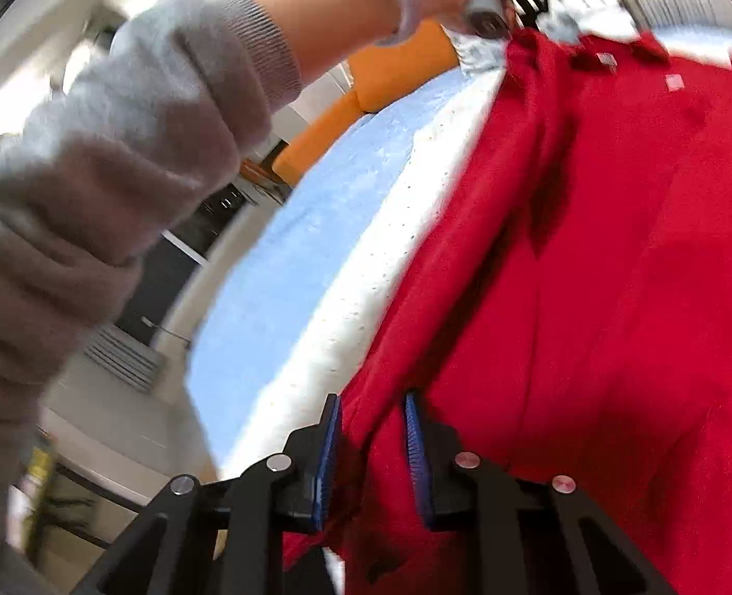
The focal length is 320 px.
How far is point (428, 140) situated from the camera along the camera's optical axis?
510 millimetres

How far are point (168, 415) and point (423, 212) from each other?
253.6cm

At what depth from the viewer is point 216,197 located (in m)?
2.496

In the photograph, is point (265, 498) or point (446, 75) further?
point (446, 75)

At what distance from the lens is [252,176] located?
2.077 m

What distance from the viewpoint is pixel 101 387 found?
1625 millimetres

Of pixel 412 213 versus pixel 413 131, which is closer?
pixel 412 213

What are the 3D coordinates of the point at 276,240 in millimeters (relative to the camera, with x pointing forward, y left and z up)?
(768, 221, 143)

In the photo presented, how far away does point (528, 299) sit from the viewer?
0.443 feet

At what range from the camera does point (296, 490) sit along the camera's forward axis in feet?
0.223

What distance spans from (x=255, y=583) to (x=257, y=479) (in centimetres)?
3.2

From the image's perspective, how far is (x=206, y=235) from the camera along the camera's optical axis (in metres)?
2.469

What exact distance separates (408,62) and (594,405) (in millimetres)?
1059

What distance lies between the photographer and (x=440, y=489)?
6.7 cm

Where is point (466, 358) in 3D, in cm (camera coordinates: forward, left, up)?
(12.0, -4.0, -2.4)

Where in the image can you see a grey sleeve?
(89, 182)

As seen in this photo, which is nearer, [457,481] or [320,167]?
[457,481]

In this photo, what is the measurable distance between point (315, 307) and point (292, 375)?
10.8 centimetres
